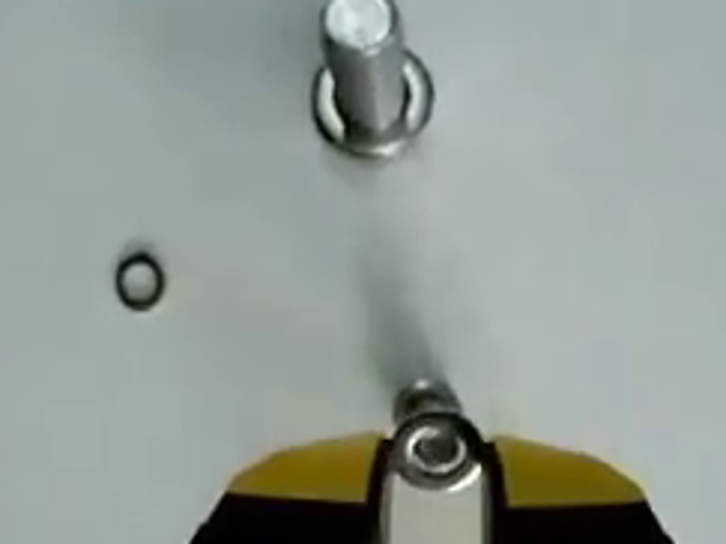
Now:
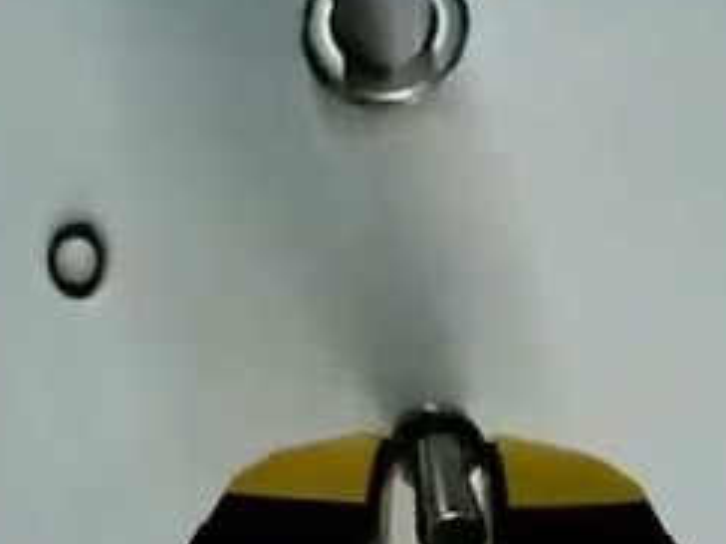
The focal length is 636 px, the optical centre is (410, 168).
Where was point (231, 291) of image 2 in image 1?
[263, 306]
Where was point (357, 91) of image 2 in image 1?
[353, 146]
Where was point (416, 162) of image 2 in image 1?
[402, 202]
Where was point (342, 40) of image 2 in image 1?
[341, 109]
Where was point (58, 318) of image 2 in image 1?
[121, 334]
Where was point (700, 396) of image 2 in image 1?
[637, 375]
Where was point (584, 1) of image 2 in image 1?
[530, 67]
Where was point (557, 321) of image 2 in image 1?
[516, 318]
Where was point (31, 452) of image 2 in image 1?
[98, 446]
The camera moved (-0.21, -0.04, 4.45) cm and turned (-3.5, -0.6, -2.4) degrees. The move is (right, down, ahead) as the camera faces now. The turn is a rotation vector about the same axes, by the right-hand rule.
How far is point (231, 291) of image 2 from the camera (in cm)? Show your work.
Same point in image 1: (263, 306)
Lens distortion: small
With the camera's turn undone = (263, 306) rotated by (3.5, 0.6, 2.4) degrees = (267, 260)
Disparity in x = 267 - 231 = 36 px
Pixels from centre = 267 - 410 = -143 px
Depth = (focal length × move right - pixels from centre × move ahead) / disparity = (636 × (-0.21) - (-143) × 4.45) / 36 = (-133.56 - (-636.35)) / 36 = 502.79 / 36 = 14.0 cm
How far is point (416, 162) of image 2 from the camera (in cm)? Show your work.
Same point in image 1: (402, 202)
Lens distortion: small
With the camera's turn undone = (402, 202) rotated by (3.5, 0.6, 2.4) degrees = (408, 163)
Disparity in x = 408 - 416 = -8 px, too small to triangulate
Depth ≈ 14.8 cm
